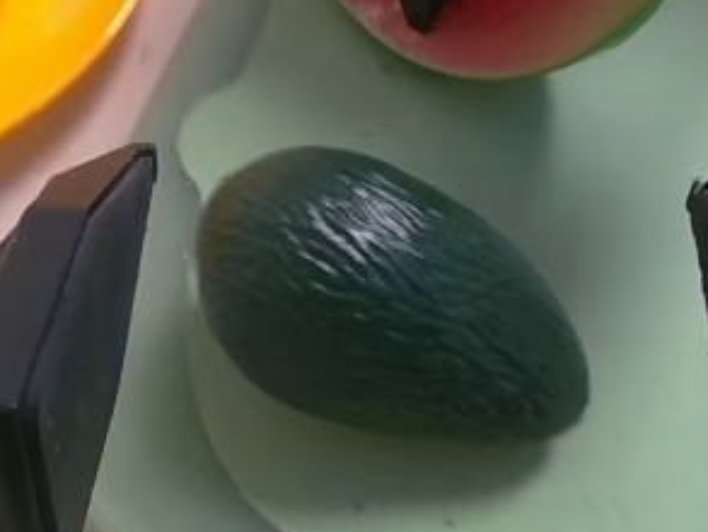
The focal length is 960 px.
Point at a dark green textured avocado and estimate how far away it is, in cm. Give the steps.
Position in the image: (363, 298)
Endpoints: (364, 428), (425, 184)
Size in pixels = √((425 - 364)² + (428 - 184)²) = 252 px
Real size ≈ 5.3 cm
Depth = focal length · real size / size in pixels = 960 · 5.3 / 252 = 20.2 cm
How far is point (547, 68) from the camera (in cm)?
25.6
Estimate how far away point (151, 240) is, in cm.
25.9
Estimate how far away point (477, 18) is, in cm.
25.7
